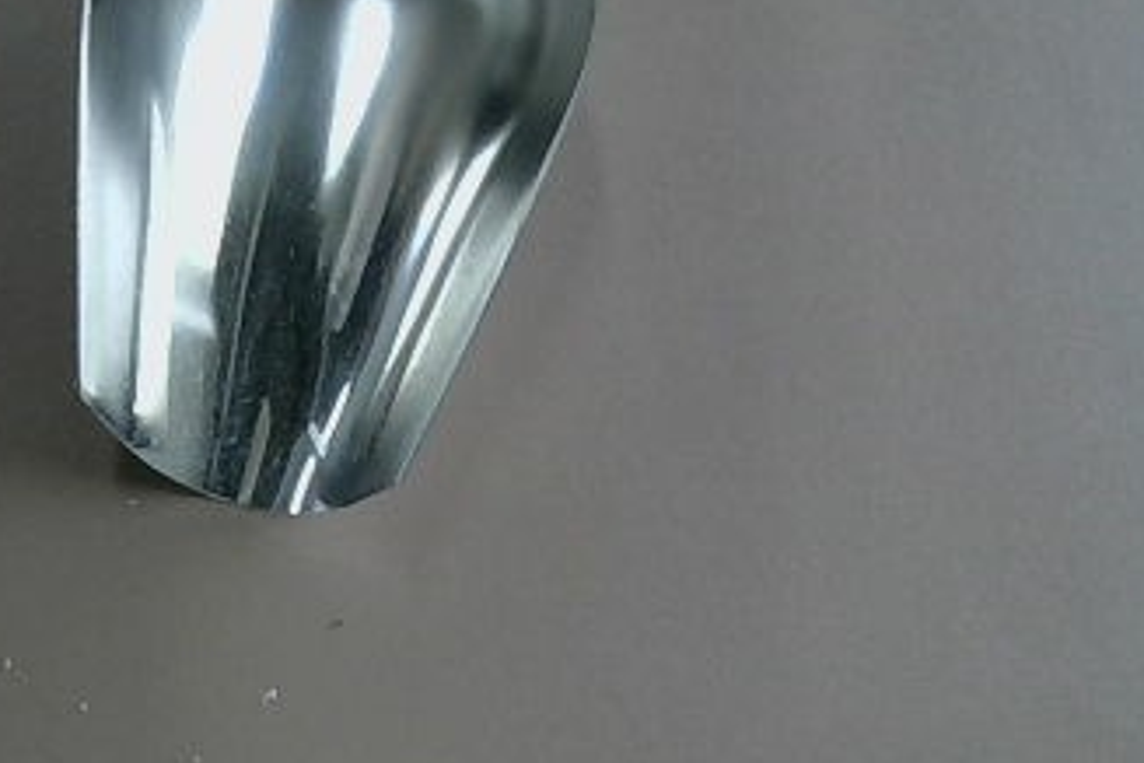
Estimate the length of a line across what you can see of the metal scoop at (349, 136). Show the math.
Real size ≈ 9.2 cm
Opposite edges: (80, 130), (559, 142)
Size in the image = √((559 − 80)² + (142 − 130)²) = 479 px
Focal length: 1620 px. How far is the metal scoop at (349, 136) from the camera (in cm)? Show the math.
Depth = focal length × real size / size in the image = 1620 × 9.2 / 479 = 31.1 cm
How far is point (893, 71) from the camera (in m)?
0.338
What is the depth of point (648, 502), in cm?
33.9
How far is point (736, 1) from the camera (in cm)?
33.9
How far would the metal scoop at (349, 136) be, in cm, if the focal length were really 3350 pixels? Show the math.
Depth = focal length × real size / size in the image = 3350 × 9.2 / 479 = 64.3 cm
